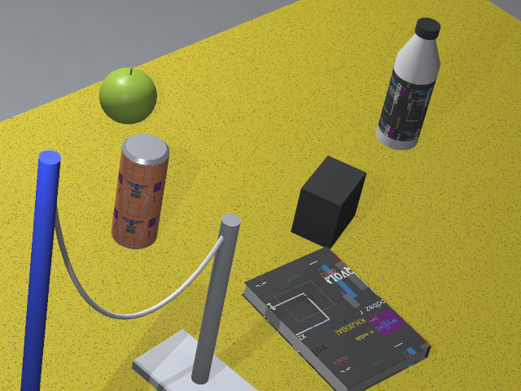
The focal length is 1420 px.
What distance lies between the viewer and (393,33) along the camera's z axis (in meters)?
2.059

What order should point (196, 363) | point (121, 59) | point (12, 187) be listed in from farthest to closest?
point (121, 59), point (12, 187), point (196, 363)

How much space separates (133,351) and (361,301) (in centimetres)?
26.7

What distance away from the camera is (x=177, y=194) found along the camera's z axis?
5.625 ft

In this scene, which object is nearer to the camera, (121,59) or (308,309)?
(308,309)

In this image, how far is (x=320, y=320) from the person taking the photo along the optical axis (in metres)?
1.563

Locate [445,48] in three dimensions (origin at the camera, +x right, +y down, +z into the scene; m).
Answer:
(0.267, -0.212, 2.052)

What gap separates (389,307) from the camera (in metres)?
1.596

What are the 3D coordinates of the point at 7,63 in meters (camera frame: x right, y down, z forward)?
(-0.610, -0.319, 3.429)

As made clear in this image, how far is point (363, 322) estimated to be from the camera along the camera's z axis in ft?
5.153

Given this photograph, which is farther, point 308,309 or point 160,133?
point 160,133

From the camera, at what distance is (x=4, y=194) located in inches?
65.54

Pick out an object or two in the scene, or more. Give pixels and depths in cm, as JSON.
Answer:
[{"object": "box", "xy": [328, 202], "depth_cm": 164.3}, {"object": "bottle", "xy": [410, 88], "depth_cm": 178.8}]

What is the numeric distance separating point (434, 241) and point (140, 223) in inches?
14.53

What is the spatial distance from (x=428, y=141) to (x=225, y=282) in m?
0.581

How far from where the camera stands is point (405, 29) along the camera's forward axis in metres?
2.072

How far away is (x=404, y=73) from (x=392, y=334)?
1.232 ft

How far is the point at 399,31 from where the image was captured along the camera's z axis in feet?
6.778
